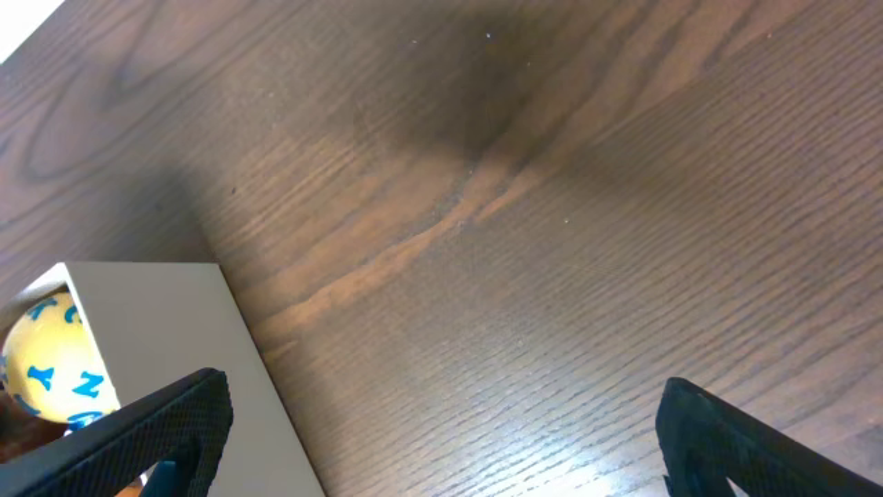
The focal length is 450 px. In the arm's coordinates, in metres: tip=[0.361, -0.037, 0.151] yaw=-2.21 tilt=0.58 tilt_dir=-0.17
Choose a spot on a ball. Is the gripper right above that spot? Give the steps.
Ball: at (53, 374)
Spot straight below the gripper: (521, 332)
Offset right in the picture ≈ -0.224 m
Offset up in the picture ≈ -0.021 m
Picture right, in the arm's axes = (cos(yaw), sin(yaw)) = (cos(-2.21), sin(-2.21)) = (-0.597, -0.803)
Picture up, in the arm's axes = (-sin(yaw), cos(yaw)) = (0.803, -0.597)
Move = offset right × picture right + offset up × picture up = -0.224 × (-0.597, -0.803) + (-0.021) × (0.803, -0.597) = (0.117, 0.192) m
New position = tip + move = (0.361, -0.037) + (0.117, 0.192) = (0.478, 0.155) m
Distance to move = √(0.117² + 0.192²) = 0.225 m
Lined up (within 0.02 m)? 0.225 ≥ 0.02, so no
